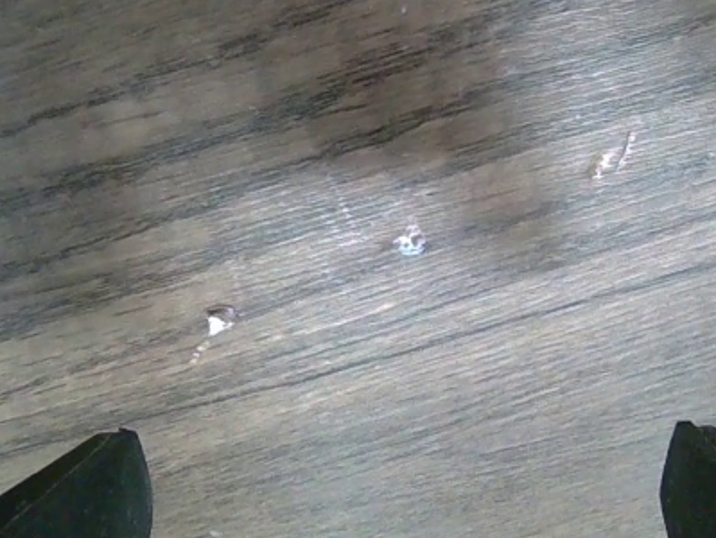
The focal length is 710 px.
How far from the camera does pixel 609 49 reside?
95 millimetres

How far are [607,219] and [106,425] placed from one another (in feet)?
0.30

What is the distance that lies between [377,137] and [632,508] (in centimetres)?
10.5

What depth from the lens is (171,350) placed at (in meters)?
0.12

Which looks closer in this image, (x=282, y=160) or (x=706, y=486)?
(x=706, y=486)

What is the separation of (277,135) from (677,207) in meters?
0.07

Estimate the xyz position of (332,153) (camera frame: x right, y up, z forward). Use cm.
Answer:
(-0.4, 1.7, 10.1)

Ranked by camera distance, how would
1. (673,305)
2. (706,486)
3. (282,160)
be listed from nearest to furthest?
1. (706,486)
2. (282,160)
3. (673,305)

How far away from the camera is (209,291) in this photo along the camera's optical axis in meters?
0.11

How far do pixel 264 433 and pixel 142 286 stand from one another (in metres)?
0.04

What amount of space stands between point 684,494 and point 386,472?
0.06m

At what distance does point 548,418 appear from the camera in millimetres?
135

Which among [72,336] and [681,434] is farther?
[72,336]

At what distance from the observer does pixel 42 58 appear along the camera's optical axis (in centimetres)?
9.1

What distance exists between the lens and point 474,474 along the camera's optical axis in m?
0.14

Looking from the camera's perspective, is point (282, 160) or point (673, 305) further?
point (673, 305)

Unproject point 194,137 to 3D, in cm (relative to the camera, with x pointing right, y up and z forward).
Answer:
(-2.3, 1.8, 9.8)

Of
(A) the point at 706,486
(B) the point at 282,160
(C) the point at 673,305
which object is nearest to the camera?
(A) the point at 706,486

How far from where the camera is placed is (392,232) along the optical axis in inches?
4.30

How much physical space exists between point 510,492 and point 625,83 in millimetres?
87

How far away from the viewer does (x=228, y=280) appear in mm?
112

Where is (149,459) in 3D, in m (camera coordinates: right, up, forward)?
(-0.037, -0.034, 0.131)

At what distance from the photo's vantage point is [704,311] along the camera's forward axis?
12.4 cm
